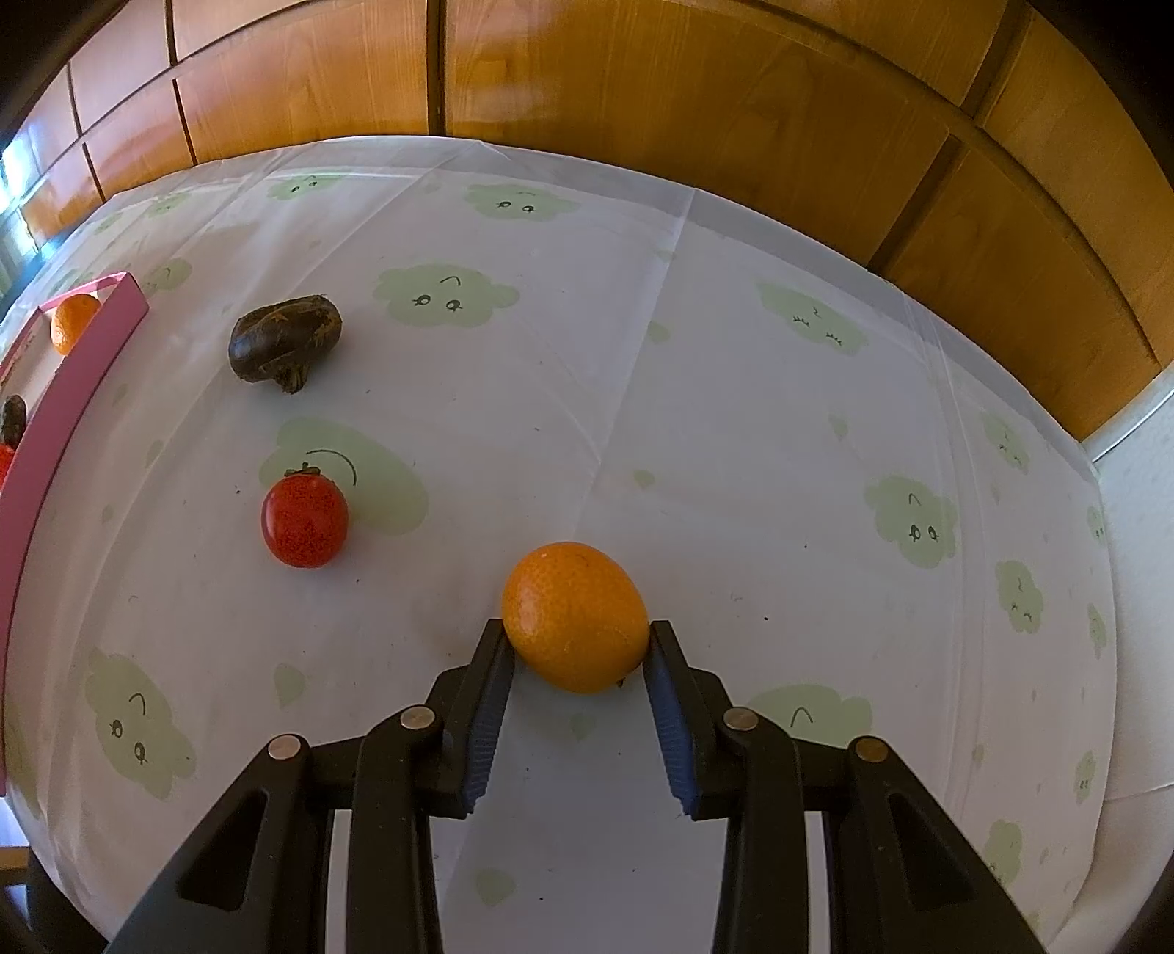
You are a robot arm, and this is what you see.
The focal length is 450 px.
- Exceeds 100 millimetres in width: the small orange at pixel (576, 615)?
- no
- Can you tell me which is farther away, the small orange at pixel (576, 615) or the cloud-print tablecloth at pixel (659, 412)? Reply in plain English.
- Between the small orange at pixel (576, 615) and the cloud-print tablecloth at pixel (659, 412), the greater distance from the camera belongs to the cloud-print tablecloth.
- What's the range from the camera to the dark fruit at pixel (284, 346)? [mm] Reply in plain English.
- The depth of the dark fruit at pixel (284, 346) is 125 millimetres.
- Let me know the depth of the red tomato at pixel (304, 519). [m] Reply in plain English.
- The red tomato at pixel (304, 519) has a depth from the camera of 0.110 metres.
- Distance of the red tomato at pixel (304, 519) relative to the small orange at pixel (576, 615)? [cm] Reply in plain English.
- The distance of the small orange at pixel (576, 615) from the red tomato at pixel (304, 519) is about 7.9 centimetres.
